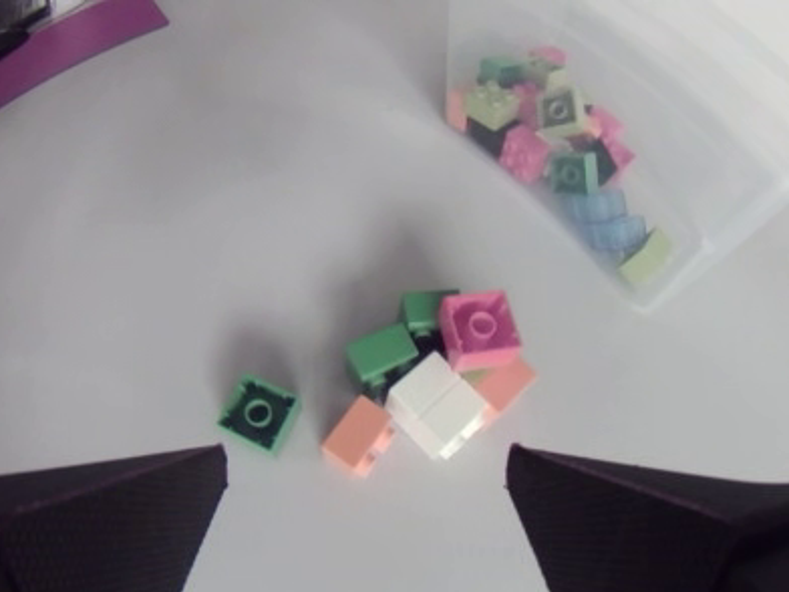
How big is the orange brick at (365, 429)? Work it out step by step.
Physical span ≈ 3.2 cm
Edge pixels: (340, 464), (381, 409)
Span in the image = √((381 - 340)² + (464 - 409)²) = 69 px
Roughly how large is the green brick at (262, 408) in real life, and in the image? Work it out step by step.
Physical span ≈ 3.1 cm
Edge pixels: (246, 441), (273, 387)
Span in the image = √((273 - 246)² + (441 - 387)²) = 60 px
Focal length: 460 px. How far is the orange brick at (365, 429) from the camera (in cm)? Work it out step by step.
Distance from the camera = focal length · physical span / span in the image = 460 · 3.2 / 69 = 21.3 cm
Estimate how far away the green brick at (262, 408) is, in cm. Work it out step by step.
Distance from the camera = focal length · physical span / span in the image = 460 · 3.1 / 60 = 23.8 cm
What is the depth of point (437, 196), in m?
0.32
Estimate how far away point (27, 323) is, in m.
0.25
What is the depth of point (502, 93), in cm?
28.0
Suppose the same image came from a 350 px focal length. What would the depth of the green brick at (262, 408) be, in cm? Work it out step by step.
Distance from the camera = focal length · physical span / span in the image = 350 · 3.1 / 60 = 18.1 cm
